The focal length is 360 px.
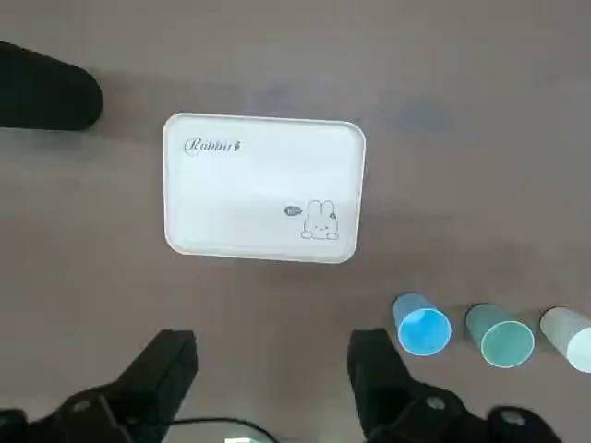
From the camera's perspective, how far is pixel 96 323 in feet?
2.043

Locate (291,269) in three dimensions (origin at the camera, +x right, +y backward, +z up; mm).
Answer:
(-11, -589, -72)

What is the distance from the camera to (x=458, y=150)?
54.1 centimetres

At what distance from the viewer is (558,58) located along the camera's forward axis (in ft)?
1.667

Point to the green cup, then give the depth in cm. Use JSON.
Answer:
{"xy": [500, 337], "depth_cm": 55.6}

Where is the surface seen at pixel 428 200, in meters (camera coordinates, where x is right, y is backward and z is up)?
(0.203, -0.559, 0.039)

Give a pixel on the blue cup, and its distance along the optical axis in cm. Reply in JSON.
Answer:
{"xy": [423, 325], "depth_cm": 57.7}

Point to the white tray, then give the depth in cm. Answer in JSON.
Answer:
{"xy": [265, 188], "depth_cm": 56.2}

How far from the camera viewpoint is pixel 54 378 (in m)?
0.650

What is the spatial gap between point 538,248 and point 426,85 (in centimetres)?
31.8

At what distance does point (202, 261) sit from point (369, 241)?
0.905ft

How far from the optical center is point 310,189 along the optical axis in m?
0.560

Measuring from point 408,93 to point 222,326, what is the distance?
481 mm

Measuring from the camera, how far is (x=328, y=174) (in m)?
0.554

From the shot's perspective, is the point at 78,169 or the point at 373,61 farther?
the point at 78,169

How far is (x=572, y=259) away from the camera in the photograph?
1.878 ft

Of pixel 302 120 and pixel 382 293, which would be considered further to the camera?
pixel 382 293

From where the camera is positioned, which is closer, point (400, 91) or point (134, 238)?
point (400, 91)

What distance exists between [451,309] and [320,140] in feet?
1.163

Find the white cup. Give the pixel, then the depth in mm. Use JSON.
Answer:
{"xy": [567, 337], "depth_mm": 522}

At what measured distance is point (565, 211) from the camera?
55.6 cm
